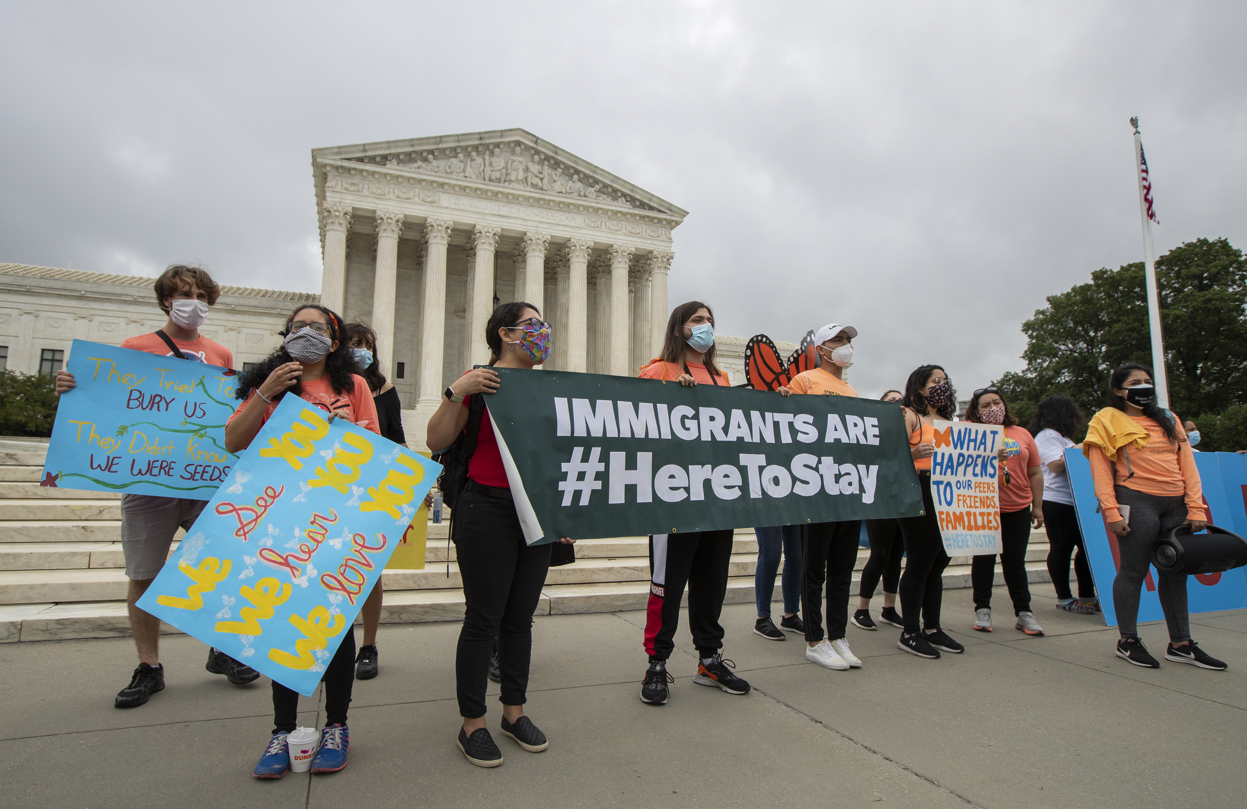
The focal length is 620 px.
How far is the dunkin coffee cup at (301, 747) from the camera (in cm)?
267.2
